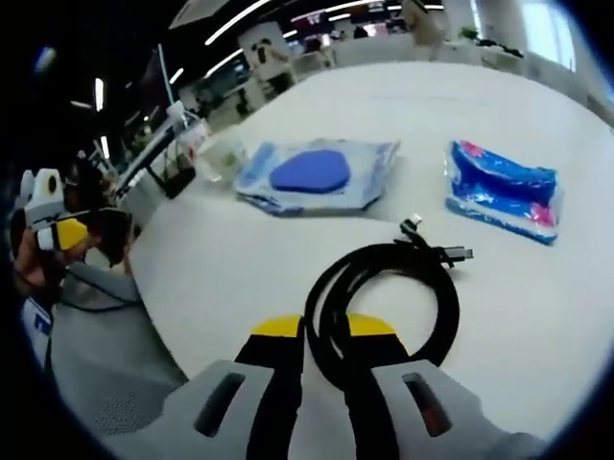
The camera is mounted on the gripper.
The depth gap between the surface at <242, 298> and the farther surface at <297, 57> is 1.807 metres.
The depth gap between the surface at <363, 75> and the farther surface at <220, 88> is 2.811 metres.
The depth gap between the surface at <325, 278> and the farther surface at <378, 163> is 0.052 metres.
Relative to the camera, the surface at <195, 141> sits at a depth of 0.285 metres.
The distance from the surface at <297, 57> to the surface at <363, 75> is 2.204 metres.
